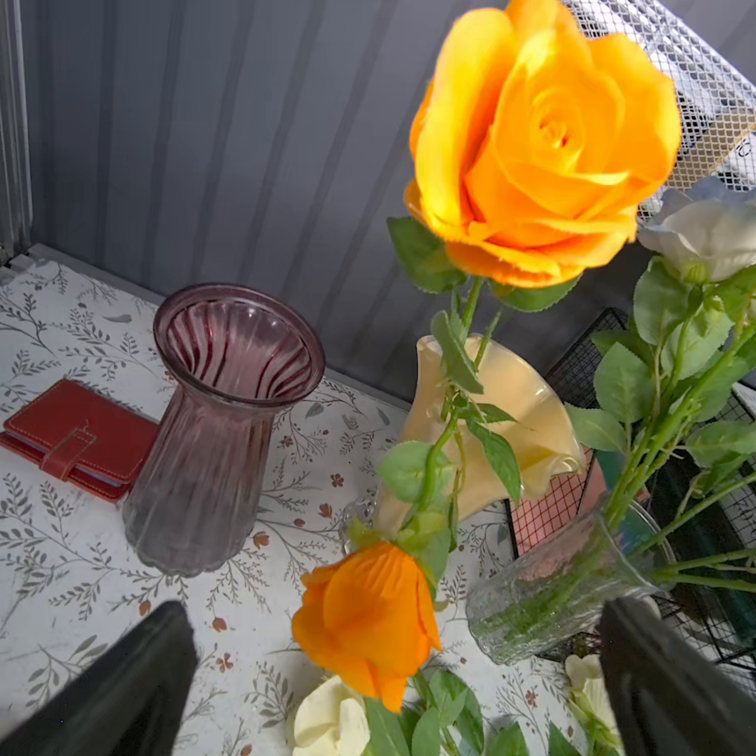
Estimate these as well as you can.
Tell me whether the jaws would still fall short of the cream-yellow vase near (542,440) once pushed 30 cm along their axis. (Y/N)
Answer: N.
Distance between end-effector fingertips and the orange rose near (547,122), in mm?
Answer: About 121 mm.
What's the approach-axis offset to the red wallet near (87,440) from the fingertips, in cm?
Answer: About 23.5 cm.
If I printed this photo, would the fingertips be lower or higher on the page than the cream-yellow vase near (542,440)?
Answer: Lower.
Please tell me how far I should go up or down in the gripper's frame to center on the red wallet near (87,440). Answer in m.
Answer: Down by 0.117 m.
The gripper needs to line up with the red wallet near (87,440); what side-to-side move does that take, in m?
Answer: Left by 0.256 m.
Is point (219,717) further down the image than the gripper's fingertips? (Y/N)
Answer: Y.
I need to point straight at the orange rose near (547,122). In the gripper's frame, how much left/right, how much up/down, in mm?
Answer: Right by 40 mm and up by 94 mm.
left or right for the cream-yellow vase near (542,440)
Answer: Right.
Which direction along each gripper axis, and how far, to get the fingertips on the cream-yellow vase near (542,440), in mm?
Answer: Right by 121 mm, down by 108 mm and forward by 222 mm.
